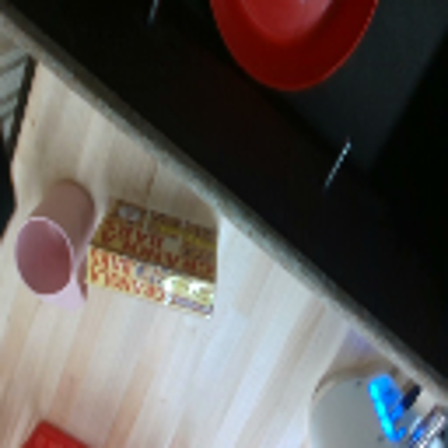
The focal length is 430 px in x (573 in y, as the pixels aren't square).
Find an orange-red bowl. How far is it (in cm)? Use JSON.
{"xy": [295, 33], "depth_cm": 32.8}
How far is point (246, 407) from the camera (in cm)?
64.1
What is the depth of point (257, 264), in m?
0.564
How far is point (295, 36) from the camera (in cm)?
32.8
